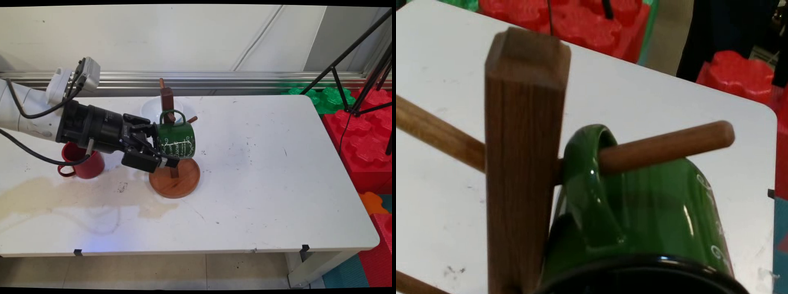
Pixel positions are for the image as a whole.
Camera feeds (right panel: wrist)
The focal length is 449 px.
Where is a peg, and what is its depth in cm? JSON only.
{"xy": [664, 148], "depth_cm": 14.6}
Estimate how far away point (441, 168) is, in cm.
50.6
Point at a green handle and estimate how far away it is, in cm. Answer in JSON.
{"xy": [591, 186], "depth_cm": 14.6}
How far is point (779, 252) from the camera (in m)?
1.032
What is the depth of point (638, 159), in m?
0.149
